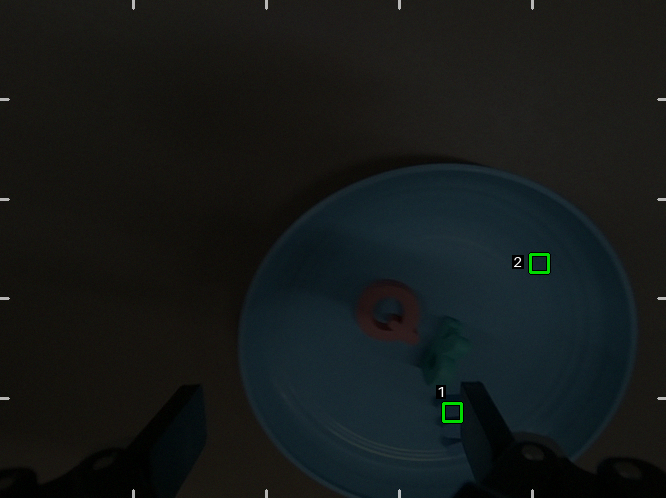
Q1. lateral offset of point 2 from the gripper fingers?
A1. 102mm right

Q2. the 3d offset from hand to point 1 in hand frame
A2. 62mm right / 51mm down / 72mm forward

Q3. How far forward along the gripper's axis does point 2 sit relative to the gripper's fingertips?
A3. about 60mm

